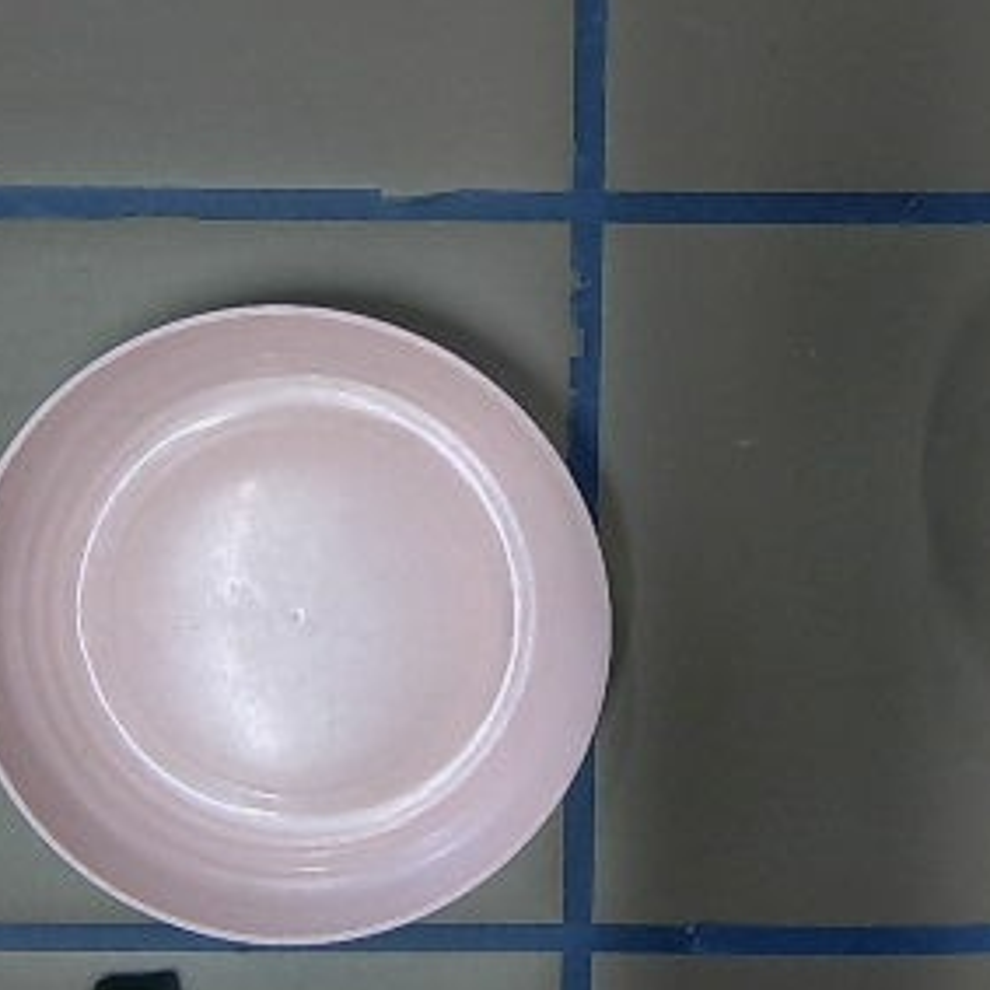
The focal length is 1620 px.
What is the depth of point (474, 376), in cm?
49.4
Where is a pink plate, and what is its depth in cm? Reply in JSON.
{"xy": [292, 613], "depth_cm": 52.7}
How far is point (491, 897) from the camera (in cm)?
54.0
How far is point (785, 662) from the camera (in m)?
0.530
